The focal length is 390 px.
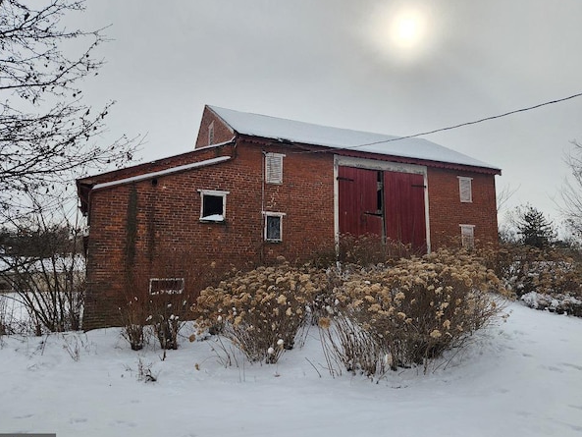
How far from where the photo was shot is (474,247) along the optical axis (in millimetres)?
13472

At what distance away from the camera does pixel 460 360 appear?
18.9 ft

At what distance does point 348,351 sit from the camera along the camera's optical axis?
566cm

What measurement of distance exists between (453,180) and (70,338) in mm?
13955

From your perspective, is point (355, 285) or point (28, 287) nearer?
point (355, 285)

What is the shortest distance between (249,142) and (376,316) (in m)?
8.43

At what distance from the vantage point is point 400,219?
14318mm

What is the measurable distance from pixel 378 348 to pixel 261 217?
7.12 meters

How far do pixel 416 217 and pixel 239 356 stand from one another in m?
9.81

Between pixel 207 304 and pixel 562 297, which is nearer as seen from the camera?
pixel 207 304

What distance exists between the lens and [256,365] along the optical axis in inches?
251

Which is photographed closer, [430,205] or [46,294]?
[46,294]

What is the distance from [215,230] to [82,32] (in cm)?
704

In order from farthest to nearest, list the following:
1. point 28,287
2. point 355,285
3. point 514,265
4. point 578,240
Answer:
point 578,240 > point 514,265 > point 28,287 > point 355,285

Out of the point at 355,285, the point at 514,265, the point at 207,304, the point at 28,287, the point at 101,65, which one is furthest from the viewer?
the point at 514,265

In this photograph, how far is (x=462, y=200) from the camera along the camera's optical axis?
1551 cm

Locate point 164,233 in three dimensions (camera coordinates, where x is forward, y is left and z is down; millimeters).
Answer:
(10604, 3446, 402)

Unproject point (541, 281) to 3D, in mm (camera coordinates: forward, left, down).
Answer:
(9840, -6374, 1600)

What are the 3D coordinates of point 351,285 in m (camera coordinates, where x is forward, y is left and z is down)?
(5.73, -0.90, 0.99)

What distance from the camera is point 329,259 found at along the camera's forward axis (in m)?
11.3

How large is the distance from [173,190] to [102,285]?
122 inches

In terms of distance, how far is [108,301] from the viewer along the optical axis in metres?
9.67

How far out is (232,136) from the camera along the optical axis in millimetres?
13421
